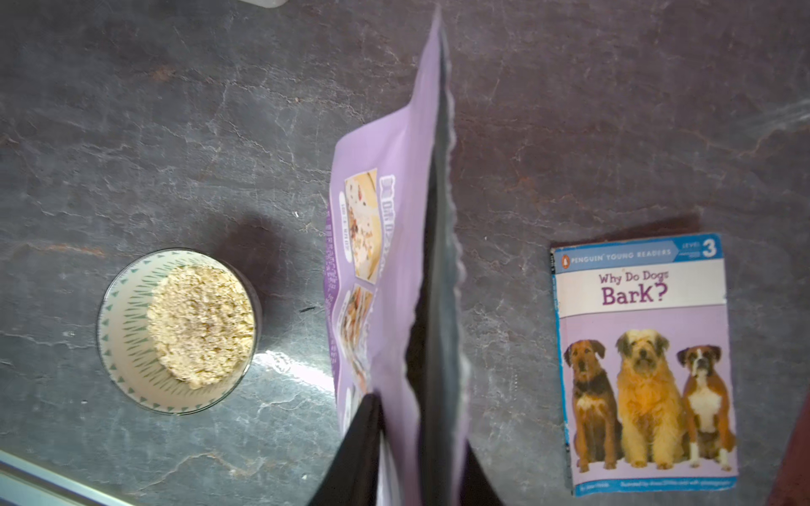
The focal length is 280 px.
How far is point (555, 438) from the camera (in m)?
0.28
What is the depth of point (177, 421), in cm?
27.0
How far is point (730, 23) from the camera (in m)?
0.29
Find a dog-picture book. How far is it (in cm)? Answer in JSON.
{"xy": [639, 294], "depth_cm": 27.3}
